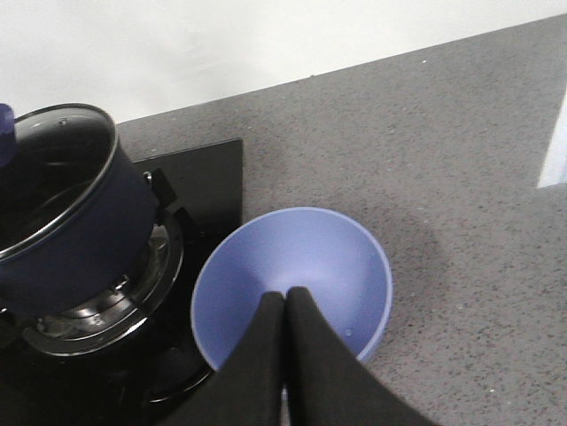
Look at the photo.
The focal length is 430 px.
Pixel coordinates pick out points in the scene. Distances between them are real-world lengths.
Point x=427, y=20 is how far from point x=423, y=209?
Estimated: 30.2 cm.
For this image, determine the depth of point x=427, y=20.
58.7 cm or so.
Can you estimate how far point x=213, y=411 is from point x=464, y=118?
Best guess: 49.5 cm.
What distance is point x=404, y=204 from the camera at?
I'd estimate 43.5 cm.
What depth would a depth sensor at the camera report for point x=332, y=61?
The depth is 61.2 cm.
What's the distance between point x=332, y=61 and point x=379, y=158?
Just about 20.1 cm.
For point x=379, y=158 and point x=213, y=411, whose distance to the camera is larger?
Point x=379, y=158 is more distant.
